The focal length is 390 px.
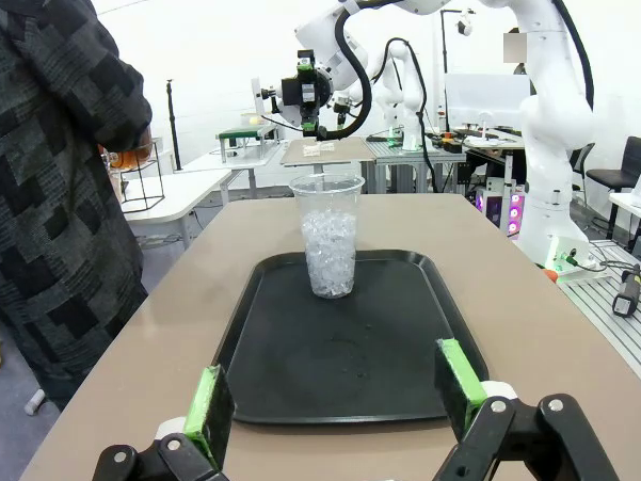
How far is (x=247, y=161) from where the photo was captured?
7.877ft

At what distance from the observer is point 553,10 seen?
57.1 centimetres

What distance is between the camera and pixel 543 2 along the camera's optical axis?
1.851 feet

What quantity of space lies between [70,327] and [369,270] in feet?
1.447

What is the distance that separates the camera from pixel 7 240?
37.0 centimetres

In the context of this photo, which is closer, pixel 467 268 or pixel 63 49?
pixel 63 49

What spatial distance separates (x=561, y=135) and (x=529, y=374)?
52.1 centimetres

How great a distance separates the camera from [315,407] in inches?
12.73

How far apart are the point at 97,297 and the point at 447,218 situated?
2.128 feet

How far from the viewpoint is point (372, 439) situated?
0.933 feet

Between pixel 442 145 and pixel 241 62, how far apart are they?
2002mm

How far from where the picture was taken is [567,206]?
72.8 centimetres

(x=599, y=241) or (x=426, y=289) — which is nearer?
(x=426, y=289)

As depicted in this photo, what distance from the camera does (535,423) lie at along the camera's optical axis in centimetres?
8.7

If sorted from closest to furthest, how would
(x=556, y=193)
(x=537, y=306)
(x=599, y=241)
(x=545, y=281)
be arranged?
(x=537, y=306), (x=545, y=281), (x=556, y=193), (x=599, y=241)

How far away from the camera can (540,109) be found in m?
0.667

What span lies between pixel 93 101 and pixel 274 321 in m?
0.379

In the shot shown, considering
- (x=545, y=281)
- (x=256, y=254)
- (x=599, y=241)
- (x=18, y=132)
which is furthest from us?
(x=599, y=241)

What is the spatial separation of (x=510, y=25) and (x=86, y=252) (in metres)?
3.745

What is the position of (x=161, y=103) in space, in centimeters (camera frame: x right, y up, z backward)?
(-155.2, 133.8, -340.7)

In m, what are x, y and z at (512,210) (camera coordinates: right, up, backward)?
(1.354, 0.212, -2.498)

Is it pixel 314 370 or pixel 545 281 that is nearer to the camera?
pixel 314 370

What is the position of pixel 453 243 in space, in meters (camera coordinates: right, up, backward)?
(0.228, -0.005, -0.637)
